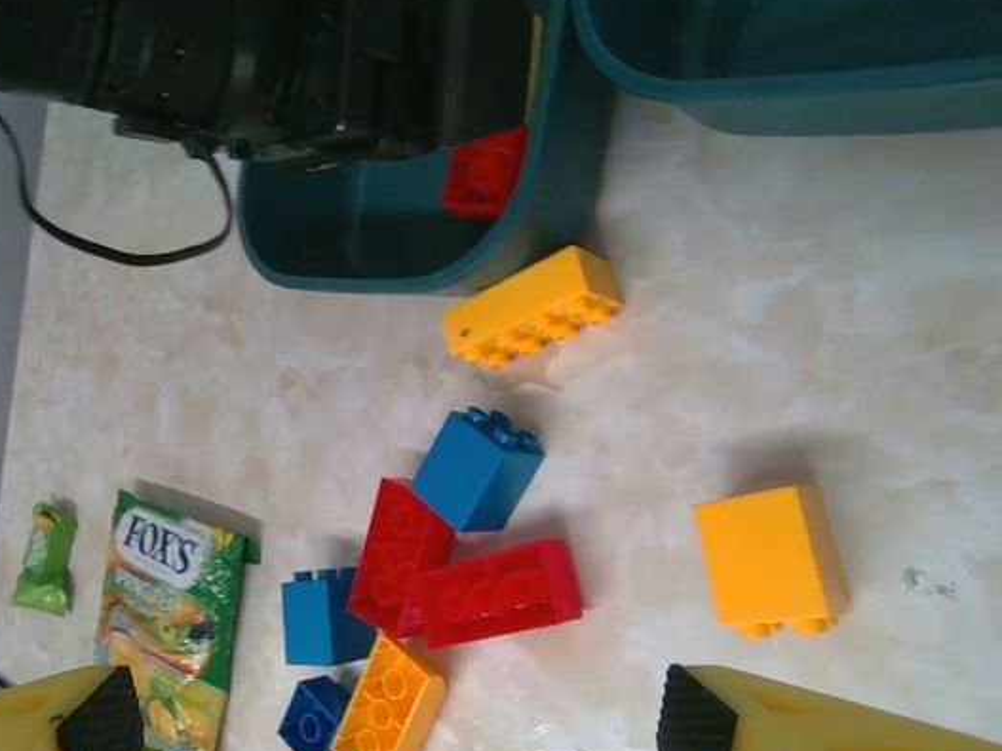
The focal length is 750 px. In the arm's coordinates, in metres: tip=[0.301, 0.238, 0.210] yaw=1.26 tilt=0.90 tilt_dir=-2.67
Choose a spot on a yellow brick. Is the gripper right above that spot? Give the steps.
Yellow brick: at (400, 693)
Where the gripper would land: (780, 601)
Gap right in the picture ~ -0.156 m
Gap up in the picture ~ -0.048 m
Picture right, in the arm's axes = (cos(yaw), sin(yaw)) = (cos(1.26), sin(1.26)) = (0.306, 0.952)
Picture up, in the arm's axes = (-sin(yaw), cos(yaw)) = (-0.952, 0.306)
Move = gap right * picture right + gap up * picture up = -0.156 * (0.306, 0.952) + (-0.048) * (-0.952, 0.306) = (-0.002, -0.163) m
Target = tip + move = (0.301, 0.238) + (-0.002, -0.163) = (0.299, 0.075) m
Distance to move = sqrt((-0.002)**2 + (-0.163)**2) = 0.163 m
Lined up (within 0.02 m)? 0.163 >= 0.02, so no
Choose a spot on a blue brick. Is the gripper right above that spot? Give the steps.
Blue brick: at (480, 468)
Where the gripper would land: (780, 601)
Gap right in the picture ~ -0.104 m
Gap up in the picture ~ 0.045 m
Picture right, in the arm's axes = (cos(yaw), sin(yaw)) = (cos(1.26), sin(1.26)) = (0.306, 0.952)
Picture up, in the arm's axes = (-sin(yaw), cos(yaw)) = (-0.952, 0.306)
Move = gap right * picture right + gap up * picture up = -0.104 * (0.306, 0.952) + 0.045 * (-0.952, 0.306) = (-0.075, -0.085) m
Target = tip + move = (0.301, 0.238) + (-0.075, -0.085) = (0.226, 0.153) m
Distance to move = sqrt((-0.075)**2 + (-0.085)**2) = 0.113 m
Lined up (within 0.02 m)? 0.113 >= 0.02, so no
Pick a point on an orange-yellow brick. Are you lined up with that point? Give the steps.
Orange-yellow brick: at (563, 293)
Where the gripper would land: (780, 601)
Gap right in the picture ~ -0.065 m
Gap up in the picture ~ 0.107 m
Picture right, in the arm's axes = (cos(yaw), sin(yaw)) = (cos(1.26), sin(1.26)) = (0.306, 0.952)
Picture up, in the arm's axes = (-sin(yaw), cos(yaw)) = (-0.952, 0.306)
Move = gap right * picture right + gap up * picture up = -0.065 * (0.306, 0.952) + 0.107 * (-0.952, 0.306) = (-0.122, -0.029) m
Target = tip + move = (0.301, 0.238) + (-0.122, -0.029) = (0.179, 0.209) m
Distance to move = sqrt((-0.122)**2 + (-0.029)**2) = 0.125 m
Lined up (within 0.02 m)? 0.125 >= 0.02, so no
